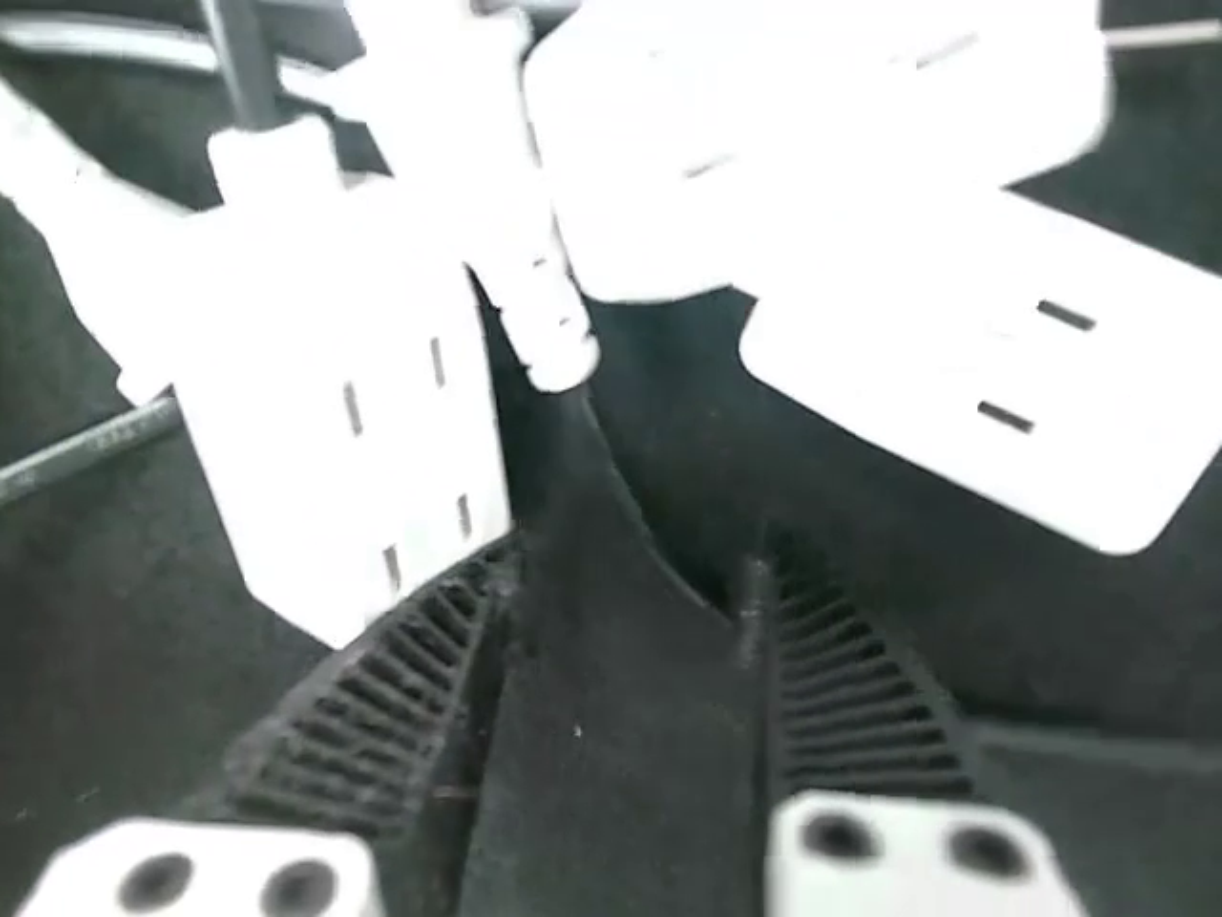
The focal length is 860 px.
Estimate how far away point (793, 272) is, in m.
0.10
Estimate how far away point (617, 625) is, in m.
0.13
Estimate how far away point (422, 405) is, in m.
0.10
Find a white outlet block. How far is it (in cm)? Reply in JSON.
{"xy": [995, 339], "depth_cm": 9.4}
